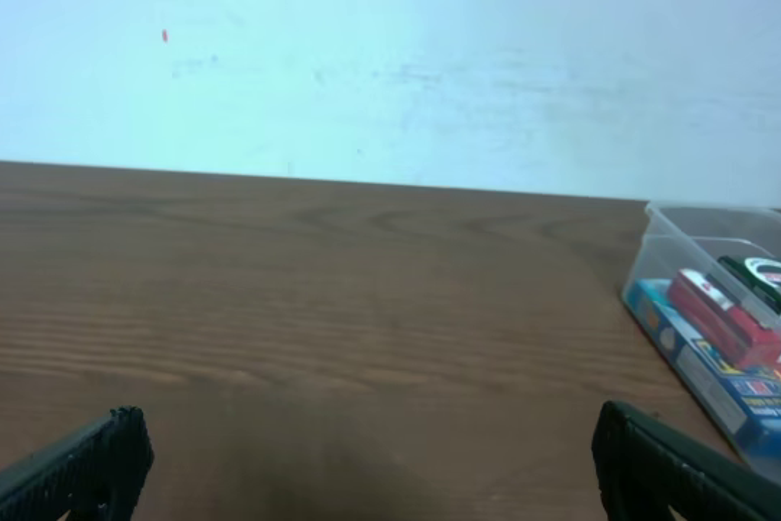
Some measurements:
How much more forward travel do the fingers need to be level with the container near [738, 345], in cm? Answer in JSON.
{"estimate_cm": 20.4}
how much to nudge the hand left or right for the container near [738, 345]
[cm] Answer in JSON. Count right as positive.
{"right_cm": 27.2}
